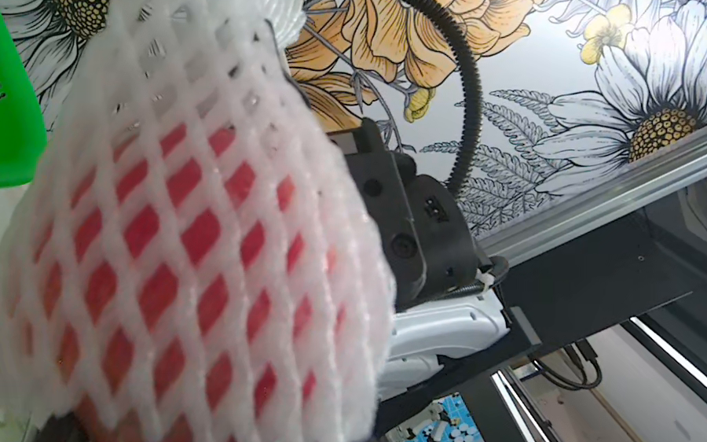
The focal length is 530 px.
Input: does the spot at (x=60, y=290) sit closer to the lens than the spot at (x=699, y=159) does
Output: yes
Input: Is the spot at (x=683, y=169) or is the spot at (x=21, y=27) the farther one from the camera?
Output: the spot at (x=683, y=169)
Input: From this vantage point, how far off is the spot at (x=519, y=108)?
Output: 74.0 cm
Input: The spot at (x=183, y=20) is how far from the camera?
Output: 9.2 cm
Input: 50 cm — is the spot at (x=485, y=314) closer than that to the camera?
Output: yes
